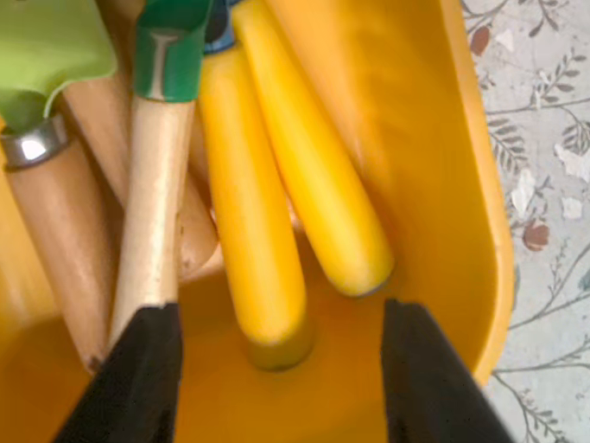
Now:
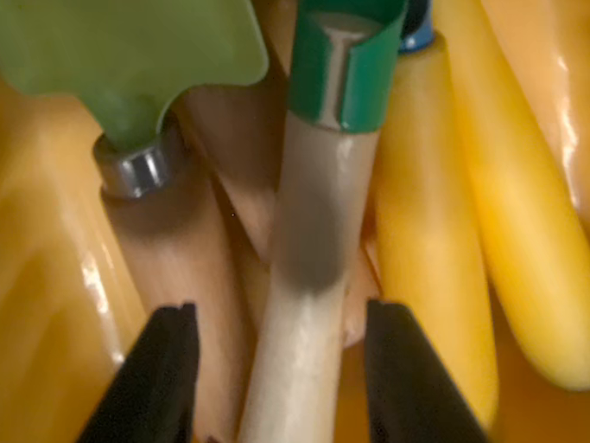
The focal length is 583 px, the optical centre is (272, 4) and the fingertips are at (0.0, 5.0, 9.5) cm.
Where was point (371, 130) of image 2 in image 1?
[186, 100]
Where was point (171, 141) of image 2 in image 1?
[55, 122]
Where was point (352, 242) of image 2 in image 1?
[179, 181]
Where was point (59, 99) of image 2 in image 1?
out of view
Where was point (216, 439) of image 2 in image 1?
[95, 357]
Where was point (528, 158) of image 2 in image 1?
[313, 128]
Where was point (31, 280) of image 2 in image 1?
out of view
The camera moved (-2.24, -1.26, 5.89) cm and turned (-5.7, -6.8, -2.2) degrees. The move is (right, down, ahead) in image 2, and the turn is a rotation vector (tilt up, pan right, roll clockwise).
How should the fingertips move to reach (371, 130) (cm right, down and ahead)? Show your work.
Match in image 1: (186, 100)
Lens distortion: small
Corrected for the turn = (186, 100) rotated by (5.7, 6.8, 2.2) degrees = (254, 38)
Shift in x = 254 − 371 = -117 px
Pixels from centre = 254 − 272 = -18 px
Depth = (focal length × move right − pixels from centre × move ahead) ÷ shift = (583 × (-2.24) − (-18) × 5.89) ÷ (-117) = (-1305.92 − (-106.02)) ÷ (-117) = -1199.9 ÷ (-117) = 10.3 cm
Right of the camera = (x − centre x) × depth ÷ focal length = (371 − 272) × 10.3 ÷ 583 = 1.7 cm
Down from the camera = (y − centre y) × depth ÷ focal length = (130 − 4) × 10.3 ÷ 583 = 2.2 cm
From the fingertips = (right, down, depth) − fingertips = (1.7, 2.2, 10.3) − (0.0, 5.0, 9.5) = (1.7, -2.8, 0.8) cm
Between the fingers? no
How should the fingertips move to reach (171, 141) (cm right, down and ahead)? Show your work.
Match in image 1: (55, 122)
Lens distortion: small
Corrected for the turn = (55, 122) rotated by (5.7, 6.8, 2.2) degrees = (130, 53)
Shift in y = 53 − 141 = -88 px
Pixels from centre = 53 − 4 = 49 px
Depth = (focal length × move down − pixels from centre × move ahead) ÷ shift = (583 × (-1.26) − 49 × 5.89) ÷ (-88) = (-734.58 − 288.61) ÷ (-88) = -1023.19 ÷ (-88) = 11.6 cm
Right of the camera ≈ -2.0 cm
Down from the camera ≈ 2.5 cm
From the fingertips = (right, down, depth) − fingertips = (-2.0, 2.5, 11.6) − (0.0, 5.0, 9.5) = (-2.0, -2.5, 2.1) cm
Between the fingers? no
